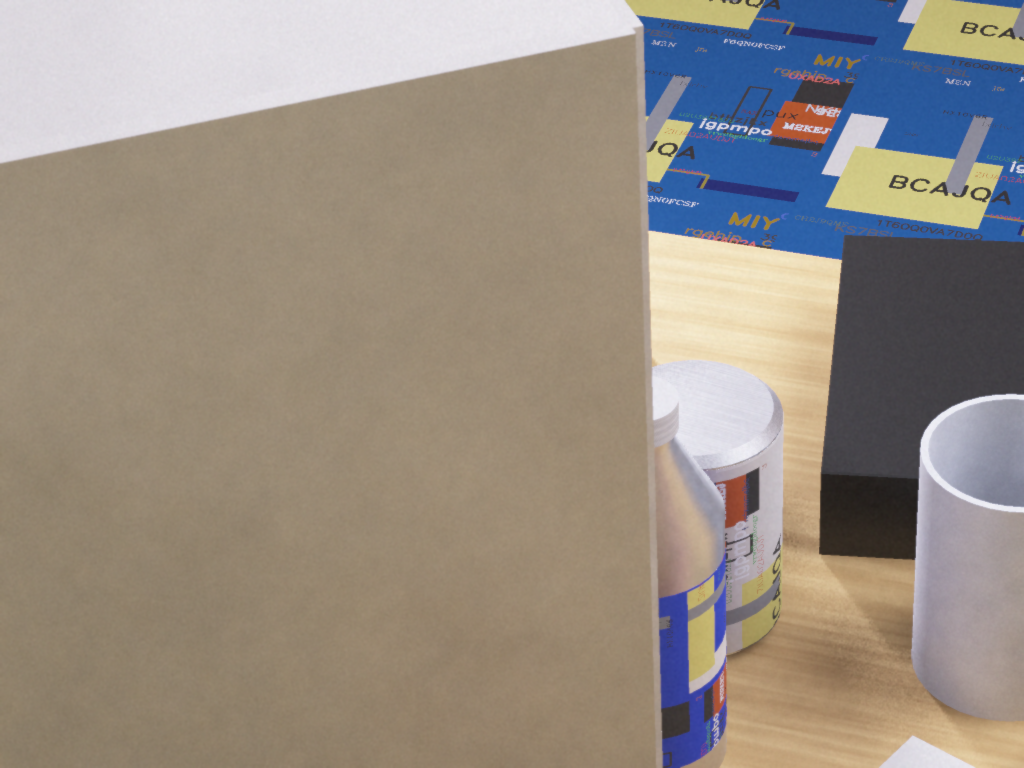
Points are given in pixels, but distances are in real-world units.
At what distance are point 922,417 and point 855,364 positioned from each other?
0.162 ft

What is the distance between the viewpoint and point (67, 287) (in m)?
0.727

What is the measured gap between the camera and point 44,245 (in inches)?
28.26

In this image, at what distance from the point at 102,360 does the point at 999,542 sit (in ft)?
1.572

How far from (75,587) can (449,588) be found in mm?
111

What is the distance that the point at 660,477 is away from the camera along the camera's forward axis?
3.487ft

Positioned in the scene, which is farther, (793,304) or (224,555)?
(793,304)

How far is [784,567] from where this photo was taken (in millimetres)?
1251

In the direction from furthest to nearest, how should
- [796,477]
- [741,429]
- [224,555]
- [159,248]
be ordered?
[796,477]
[741,429]
[224,555]
[159,248]

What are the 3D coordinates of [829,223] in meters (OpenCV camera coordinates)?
(0.296, -0.149, 2.634)

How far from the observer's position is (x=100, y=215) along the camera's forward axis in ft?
2.356

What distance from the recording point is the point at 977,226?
103.03 inches

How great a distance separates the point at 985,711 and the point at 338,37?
53.4cm

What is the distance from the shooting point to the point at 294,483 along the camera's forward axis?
0.785 m

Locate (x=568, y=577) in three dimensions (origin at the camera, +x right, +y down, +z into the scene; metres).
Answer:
(0.017, 0.057, 0.836)

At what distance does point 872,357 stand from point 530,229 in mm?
558

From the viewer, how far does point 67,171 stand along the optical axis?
70.8 centimetres

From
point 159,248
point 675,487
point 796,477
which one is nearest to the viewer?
point 159,248

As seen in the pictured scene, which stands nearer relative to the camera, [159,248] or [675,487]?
[159,248]

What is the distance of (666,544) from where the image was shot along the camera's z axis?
1.066 metres

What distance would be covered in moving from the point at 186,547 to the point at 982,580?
44.0cm

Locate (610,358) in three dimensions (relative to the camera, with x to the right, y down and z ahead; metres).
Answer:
(0.028, -0.007, 0.795)
